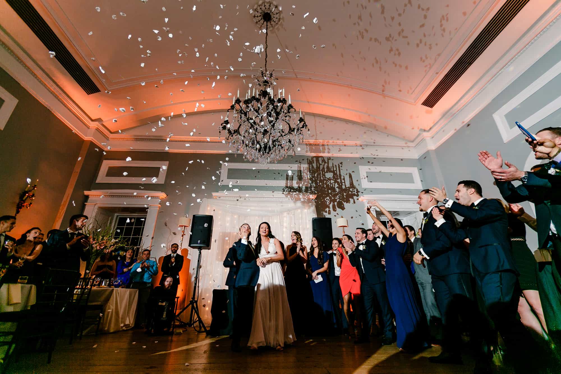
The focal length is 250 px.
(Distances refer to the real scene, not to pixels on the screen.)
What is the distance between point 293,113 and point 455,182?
4223 mm

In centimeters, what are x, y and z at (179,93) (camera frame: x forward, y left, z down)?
(617, 251, -232)

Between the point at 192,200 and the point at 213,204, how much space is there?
0.57 metres

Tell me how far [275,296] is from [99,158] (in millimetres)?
6233

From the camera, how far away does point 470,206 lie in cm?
198

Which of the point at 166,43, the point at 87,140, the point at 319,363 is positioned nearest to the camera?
the point at 319,363

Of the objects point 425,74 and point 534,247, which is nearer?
point 534,247

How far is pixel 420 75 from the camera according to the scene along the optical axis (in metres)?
5.30

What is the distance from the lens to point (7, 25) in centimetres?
409

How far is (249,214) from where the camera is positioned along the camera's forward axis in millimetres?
5871

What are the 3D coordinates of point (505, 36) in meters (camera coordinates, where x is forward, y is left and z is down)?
(4.22, -3.81, -2.55)

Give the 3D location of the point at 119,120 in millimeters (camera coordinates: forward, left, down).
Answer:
(6391, 4134, -1705)

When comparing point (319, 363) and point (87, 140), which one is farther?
point (87, 140)

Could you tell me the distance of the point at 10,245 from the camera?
2646mm

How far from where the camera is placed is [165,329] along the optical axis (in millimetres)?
3777

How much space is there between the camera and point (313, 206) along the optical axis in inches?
235

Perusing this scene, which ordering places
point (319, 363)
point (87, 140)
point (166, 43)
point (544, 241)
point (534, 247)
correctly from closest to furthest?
point (544, 241) → point (319, 363) → point (534, 247) → point (166, 43) → point (87, 140)

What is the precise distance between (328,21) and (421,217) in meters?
4.84

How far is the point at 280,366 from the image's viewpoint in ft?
6.10

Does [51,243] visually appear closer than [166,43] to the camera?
Yes

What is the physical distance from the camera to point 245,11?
15.0 ft

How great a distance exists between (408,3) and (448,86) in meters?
1.99

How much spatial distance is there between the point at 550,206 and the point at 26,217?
7146 millimetres
